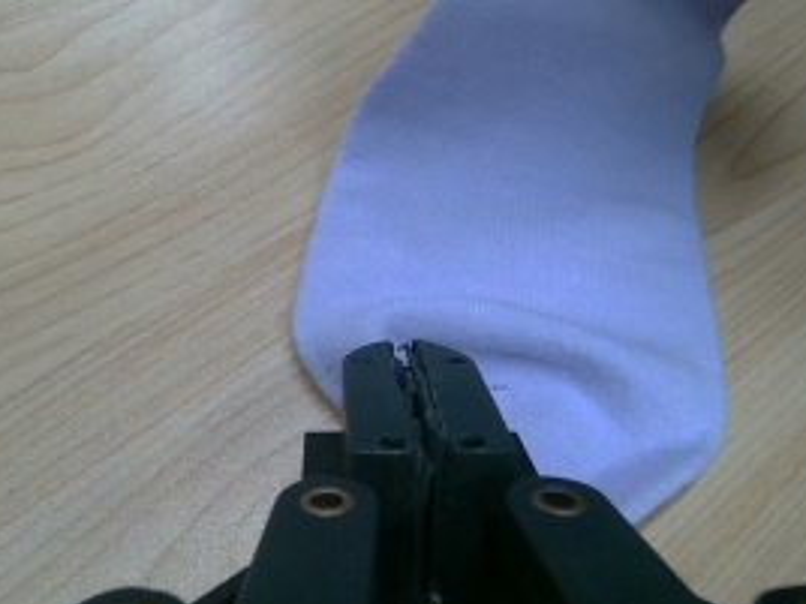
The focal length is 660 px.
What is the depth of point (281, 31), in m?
0.16
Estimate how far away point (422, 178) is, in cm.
13.1
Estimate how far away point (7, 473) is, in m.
0.10
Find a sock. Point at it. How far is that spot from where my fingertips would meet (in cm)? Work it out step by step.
Where the fingertips would meet: at (389, 404), depth ≈ 11.4 cm
Sock: at (509, 232), depth ≈ 12.6 cm
Ahead = object depth - fingertip depth = 12.6 - 11.4 = 1.2 cm
Right of the fingertips ≈ 2.4 cm
Down from the fingertips ≈ -3.2 cm
Total distance = sqrt(ahead^2 + right^2 + down^2) = sqrt(1.2^2 + 2.4^2 + (-3.2)^2) = 4.2 cm
